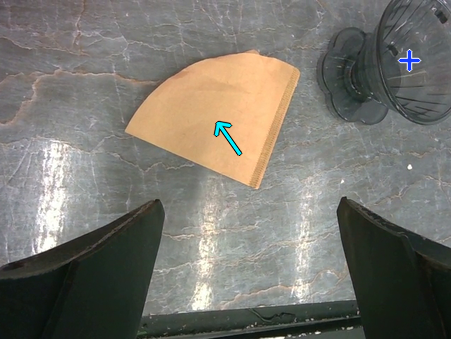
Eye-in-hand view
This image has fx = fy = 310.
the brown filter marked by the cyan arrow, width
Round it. 4 inches
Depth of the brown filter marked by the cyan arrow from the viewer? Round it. 10 inches
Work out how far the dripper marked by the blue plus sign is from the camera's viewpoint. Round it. 11 inches
